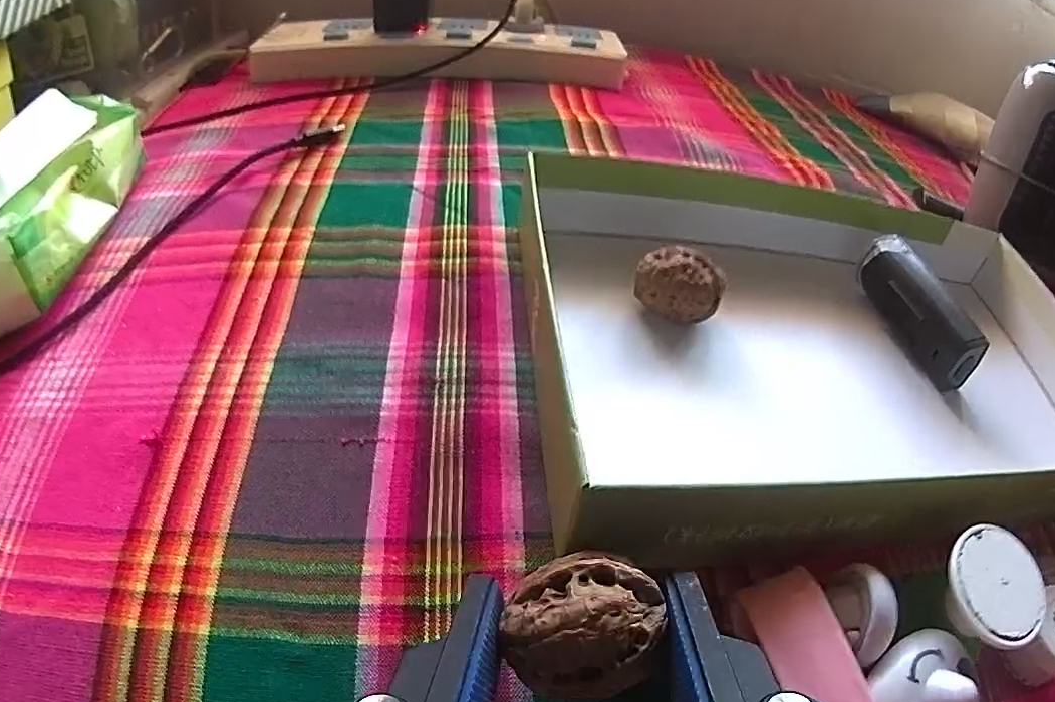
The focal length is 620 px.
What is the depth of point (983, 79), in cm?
48.5
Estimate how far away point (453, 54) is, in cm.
33.7
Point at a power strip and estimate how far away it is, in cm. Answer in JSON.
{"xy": [314, 48], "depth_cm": 31.8}
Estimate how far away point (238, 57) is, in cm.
35.7
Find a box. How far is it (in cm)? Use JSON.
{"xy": [777, 424], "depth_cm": 18.8}
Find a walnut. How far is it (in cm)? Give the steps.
Location: (581, 623)
Edge pixels: (500, 625), (665, 625)
Size in the image = 665 - 500 = 165 px
Real size ≈ 2.9 cm
Distance = focal length · real size / size in the image = 620 · 2.9 / 165 = 10.9 cm
